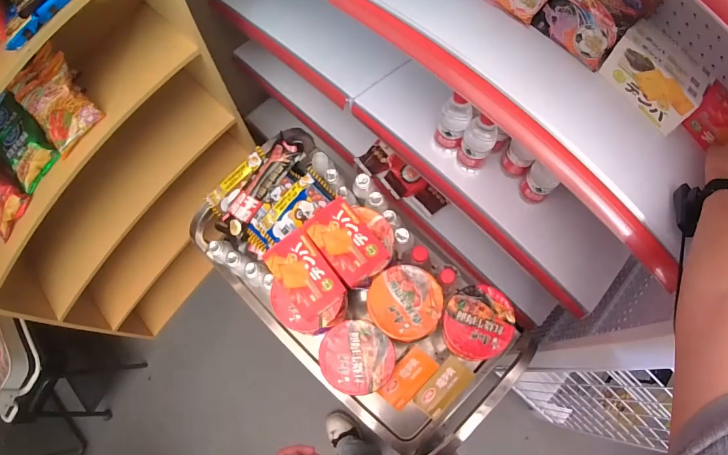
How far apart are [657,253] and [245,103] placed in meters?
1.649

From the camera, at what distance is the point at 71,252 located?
909mm

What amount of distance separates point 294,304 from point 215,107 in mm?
667

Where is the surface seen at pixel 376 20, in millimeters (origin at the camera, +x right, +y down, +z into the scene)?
(9, -325, 573)

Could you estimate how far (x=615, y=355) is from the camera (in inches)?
23.37

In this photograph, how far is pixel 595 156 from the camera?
1.568 ft

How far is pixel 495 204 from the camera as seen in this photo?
2.621 ft

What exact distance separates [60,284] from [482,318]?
1111mm

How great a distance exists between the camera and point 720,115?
1.346 ft

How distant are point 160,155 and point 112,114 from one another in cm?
24.8

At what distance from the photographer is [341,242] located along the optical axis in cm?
71.2

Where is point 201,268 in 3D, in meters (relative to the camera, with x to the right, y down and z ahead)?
(-0.683, 0.153, 1.583)

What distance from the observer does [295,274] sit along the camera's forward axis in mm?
698

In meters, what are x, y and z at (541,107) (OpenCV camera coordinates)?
(0.243, -0.176, 0.510)

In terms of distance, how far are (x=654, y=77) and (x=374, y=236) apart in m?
0.536

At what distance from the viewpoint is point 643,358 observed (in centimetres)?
54.2

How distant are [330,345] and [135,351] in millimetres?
1242

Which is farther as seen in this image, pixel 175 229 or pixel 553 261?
pixel 175 229

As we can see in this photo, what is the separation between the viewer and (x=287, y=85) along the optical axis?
127.6 cm
